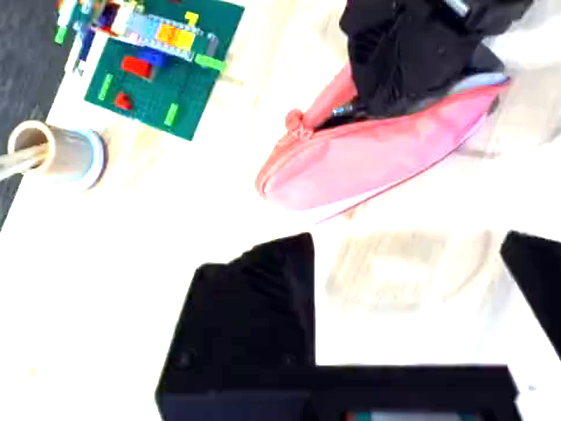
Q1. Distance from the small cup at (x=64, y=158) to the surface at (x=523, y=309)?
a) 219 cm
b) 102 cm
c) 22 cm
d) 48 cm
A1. d

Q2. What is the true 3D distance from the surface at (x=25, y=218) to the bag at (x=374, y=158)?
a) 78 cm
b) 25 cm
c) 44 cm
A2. c

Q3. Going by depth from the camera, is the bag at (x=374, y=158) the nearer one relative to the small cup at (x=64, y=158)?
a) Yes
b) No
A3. a

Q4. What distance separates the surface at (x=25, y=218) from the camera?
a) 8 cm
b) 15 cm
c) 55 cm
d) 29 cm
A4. c

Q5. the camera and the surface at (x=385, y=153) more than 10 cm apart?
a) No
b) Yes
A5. b

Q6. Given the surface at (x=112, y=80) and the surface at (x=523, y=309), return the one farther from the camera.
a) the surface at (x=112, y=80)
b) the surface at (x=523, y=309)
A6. a

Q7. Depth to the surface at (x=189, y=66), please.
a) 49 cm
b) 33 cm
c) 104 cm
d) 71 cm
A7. a

